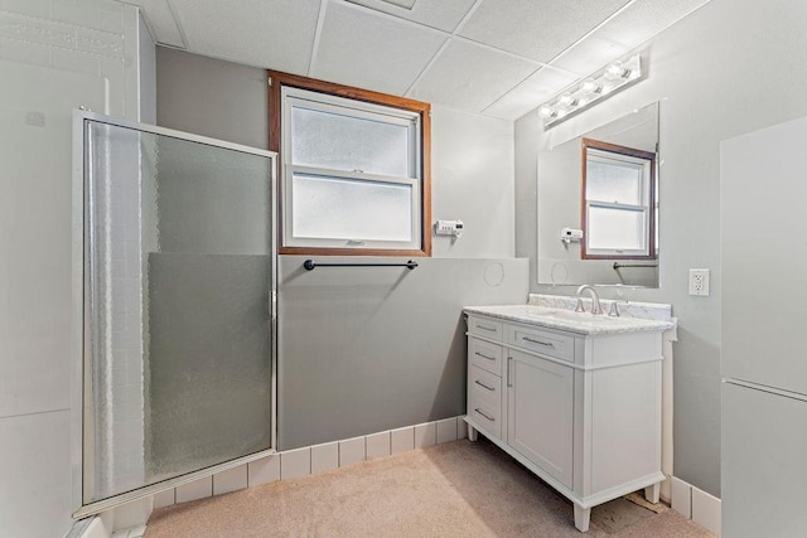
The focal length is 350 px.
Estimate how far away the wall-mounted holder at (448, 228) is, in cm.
243.8
